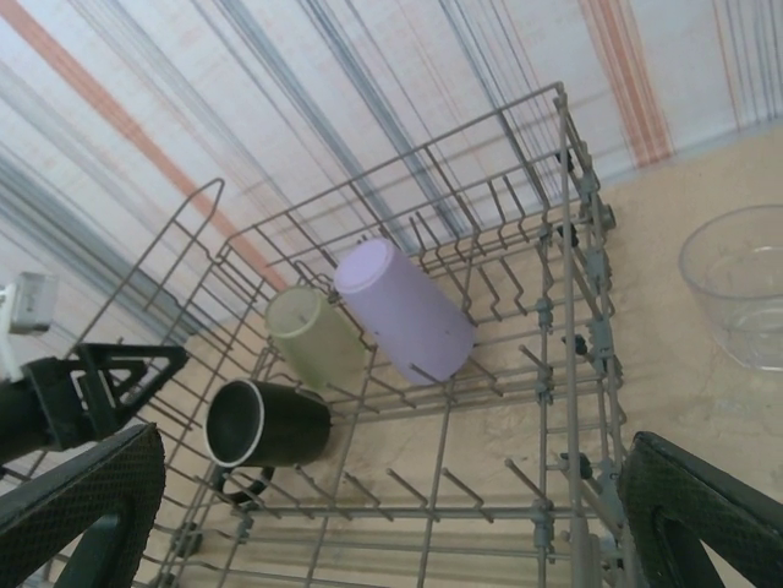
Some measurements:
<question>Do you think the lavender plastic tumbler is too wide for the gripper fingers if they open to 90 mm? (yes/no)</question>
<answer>No.</answer>
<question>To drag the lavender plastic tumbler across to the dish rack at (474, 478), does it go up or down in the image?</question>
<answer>down</answer>
